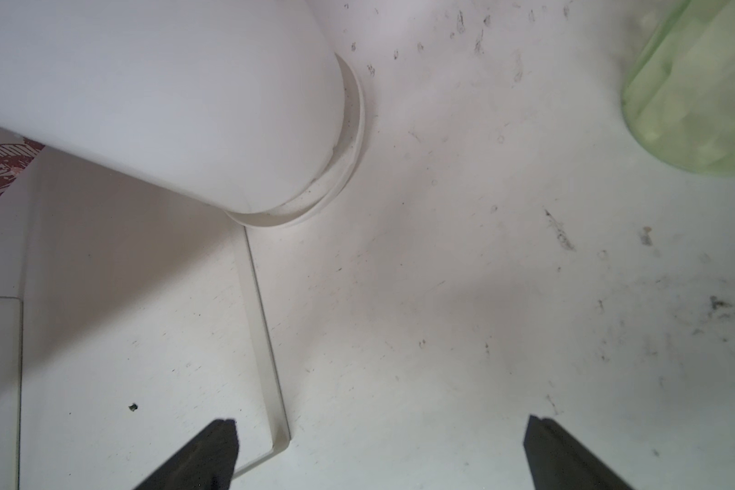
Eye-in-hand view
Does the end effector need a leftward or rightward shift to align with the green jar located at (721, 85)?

right

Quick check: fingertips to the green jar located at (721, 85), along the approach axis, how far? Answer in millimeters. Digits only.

54

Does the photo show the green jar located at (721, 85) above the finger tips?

yes

